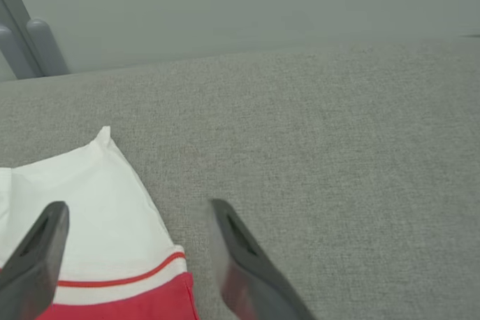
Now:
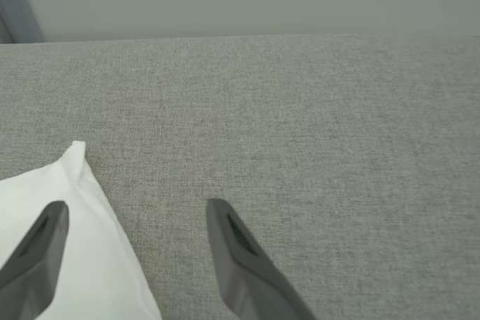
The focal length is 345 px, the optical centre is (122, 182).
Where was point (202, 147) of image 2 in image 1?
[185, 126]
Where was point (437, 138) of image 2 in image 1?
[340, 109]
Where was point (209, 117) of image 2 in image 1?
[189, 109]
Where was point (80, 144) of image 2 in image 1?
[108, 130]
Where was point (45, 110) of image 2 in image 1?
[84, 113]
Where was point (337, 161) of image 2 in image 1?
[272, 127]
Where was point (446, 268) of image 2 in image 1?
[340, 183]
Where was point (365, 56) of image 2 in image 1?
[296, 62]
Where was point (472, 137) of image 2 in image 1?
[366, 106]
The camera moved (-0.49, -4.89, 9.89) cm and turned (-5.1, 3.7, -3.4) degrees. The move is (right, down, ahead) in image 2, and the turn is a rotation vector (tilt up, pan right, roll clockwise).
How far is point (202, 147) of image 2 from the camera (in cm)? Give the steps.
Match in image 1: (185, 126)
Lens distortion: small
With the camera's turn undone = (185, 126) rotated by (5.1, -3.7, 3.4) degrees = (167, 98)
Disparity in y = 98 − 147 = -49 px
Pixels from centre = 98 − 182 = -84 px
Depth = (focal length × move down − pixels from centre × move ahead) ÷ disparity = (345 × (-4.89) − (-84) × 9.89) ÷ (-49) = (-1687.05 − (-830.76)) ÷ (-49) = -856.29 ÷ (-49) = 17.5 cm
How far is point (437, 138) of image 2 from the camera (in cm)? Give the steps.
Match in image 1: (340, 109)
Lens distortion: too large to triangulate
Depth by eye ≈ 17.2 cm
